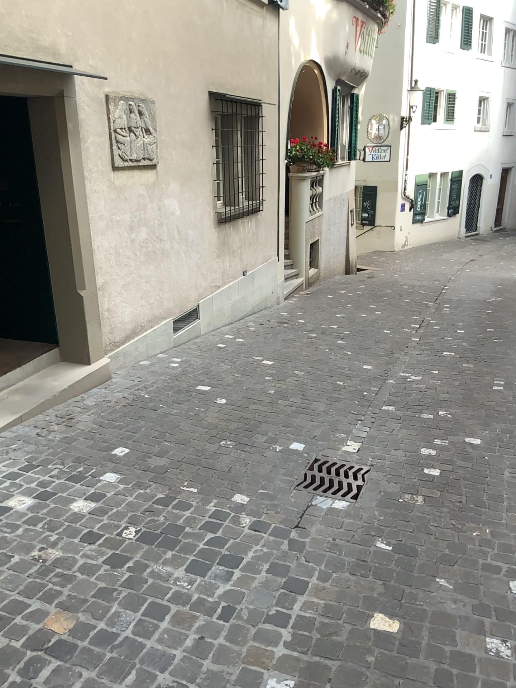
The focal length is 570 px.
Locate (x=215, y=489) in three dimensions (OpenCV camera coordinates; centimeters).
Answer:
(-24, 86, 322)

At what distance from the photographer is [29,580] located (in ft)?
7.67

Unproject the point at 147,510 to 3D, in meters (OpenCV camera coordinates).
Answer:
(-0.56, 0.90, 2.94)

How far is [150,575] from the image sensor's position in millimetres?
2430

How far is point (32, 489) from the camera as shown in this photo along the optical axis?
3078 mm

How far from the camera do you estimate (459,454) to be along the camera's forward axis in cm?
378

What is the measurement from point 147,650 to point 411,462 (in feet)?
7.13

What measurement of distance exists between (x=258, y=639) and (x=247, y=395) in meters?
2.79

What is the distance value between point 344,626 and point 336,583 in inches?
10.4

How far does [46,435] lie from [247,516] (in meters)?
1.60

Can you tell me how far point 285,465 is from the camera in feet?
11.8

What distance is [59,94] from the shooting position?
4.17m

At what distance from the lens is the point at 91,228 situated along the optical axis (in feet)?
16.0

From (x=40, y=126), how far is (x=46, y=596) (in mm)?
3444

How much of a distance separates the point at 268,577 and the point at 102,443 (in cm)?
168

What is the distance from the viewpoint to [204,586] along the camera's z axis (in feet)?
7.83

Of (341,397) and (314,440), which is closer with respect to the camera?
(314,440)

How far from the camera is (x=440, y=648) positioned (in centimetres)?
208

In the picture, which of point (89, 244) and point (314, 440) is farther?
point (89, 244)

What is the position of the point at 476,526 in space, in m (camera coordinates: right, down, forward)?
(1.11, 0.97, 2.90)
